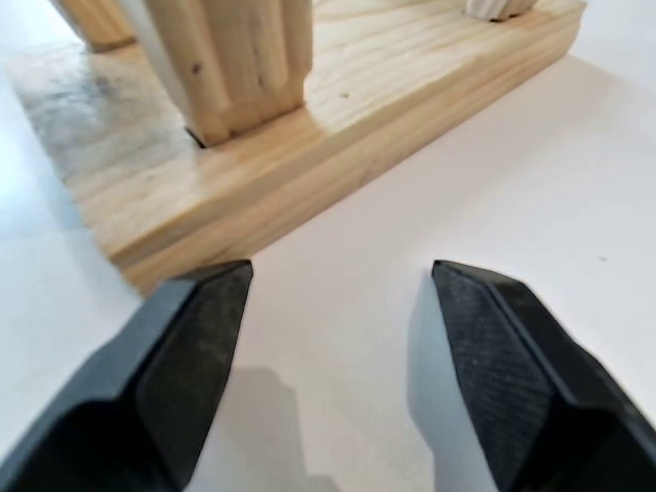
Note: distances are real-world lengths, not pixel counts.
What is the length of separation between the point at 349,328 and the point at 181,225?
0.056 metres

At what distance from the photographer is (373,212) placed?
0.126 metres

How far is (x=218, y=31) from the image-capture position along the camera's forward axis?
0.076 metres

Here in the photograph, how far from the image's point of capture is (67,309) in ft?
0.322

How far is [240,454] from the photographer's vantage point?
0.077 metres

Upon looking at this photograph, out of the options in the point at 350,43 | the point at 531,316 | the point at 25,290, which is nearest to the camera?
the point at 531,316

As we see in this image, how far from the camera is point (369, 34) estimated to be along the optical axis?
14.9 centimetres

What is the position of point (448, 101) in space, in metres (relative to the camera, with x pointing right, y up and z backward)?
(0.053, 0.063, -0.141)

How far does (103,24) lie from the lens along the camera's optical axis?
133 millimetres

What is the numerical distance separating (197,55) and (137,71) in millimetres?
72

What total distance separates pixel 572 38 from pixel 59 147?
265 millimetres

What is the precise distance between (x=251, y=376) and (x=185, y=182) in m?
0.057

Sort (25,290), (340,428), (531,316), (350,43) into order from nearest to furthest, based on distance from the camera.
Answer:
(531,316) → (340,428) → (25,290) → (350,43)

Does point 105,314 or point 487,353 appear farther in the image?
point 105,314

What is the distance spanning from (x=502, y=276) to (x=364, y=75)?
0.093 m

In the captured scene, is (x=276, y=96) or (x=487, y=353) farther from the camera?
(x=276, y=96)

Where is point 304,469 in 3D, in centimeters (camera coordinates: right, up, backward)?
(-0.6, -5.5, -7.6)

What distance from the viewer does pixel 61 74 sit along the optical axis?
129mm

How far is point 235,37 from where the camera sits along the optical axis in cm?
7.9

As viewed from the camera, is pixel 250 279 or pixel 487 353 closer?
pixel 487 353

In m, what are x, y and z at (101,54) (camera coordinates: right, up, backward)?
(-0.096, 0.081, -0.139)

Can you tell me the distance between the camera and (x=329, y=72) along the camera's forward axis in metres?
0.126
